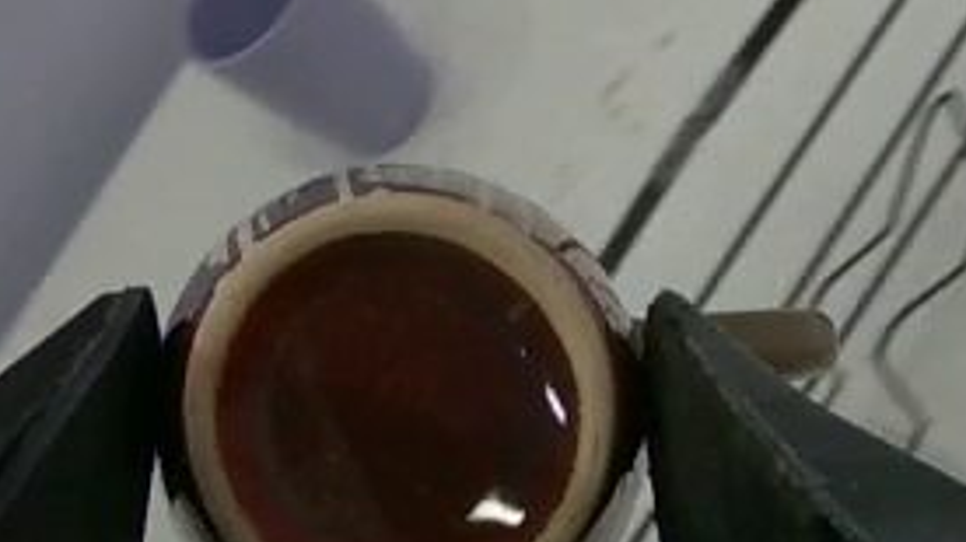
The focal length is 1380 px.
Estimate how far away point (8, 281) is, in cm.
80.7
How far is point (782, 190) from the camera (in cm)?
51.3
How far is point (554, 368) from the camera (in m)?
0.128
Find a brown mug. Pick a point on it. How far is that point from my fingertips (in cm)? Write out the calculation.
Where the fingertips would meet: pixel (396, 296), depth ≈ 14.9 cm
Brown mug: pixel (407, 421), depth ≈ 12.8 cm
Forward = object depth - fingertip depth = 12.8 - 14.9 = -2.1 cm
Right of the fingertips ≈ 0.1 cm
Down from the fingertips ≈ 0.9 cm
Distance = √(forward² + right² + down²) = √((-2.1)² + 0.1² + 0.9²) = 2.3 cm
